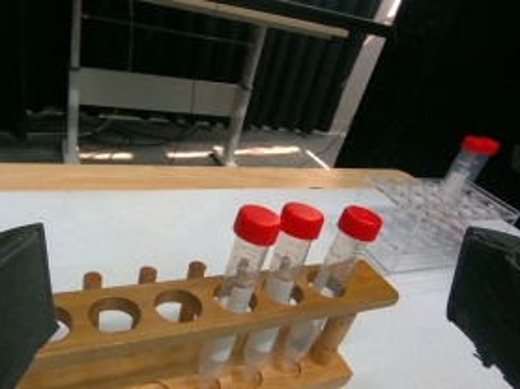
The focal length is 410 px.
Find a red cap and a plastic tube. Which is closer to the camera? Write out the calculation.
Red cap: at (358, 221), depth ≈ 20.7 cm
Plastic tube: at (257, 225), depth ≈ 18.0 cm
Depths: 18.0 < 20.7
Closer to the camera: plastic tube
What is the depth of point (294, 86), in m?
2.497
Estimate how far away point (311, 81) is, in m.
2.513
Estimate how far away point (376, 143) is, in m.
1.574
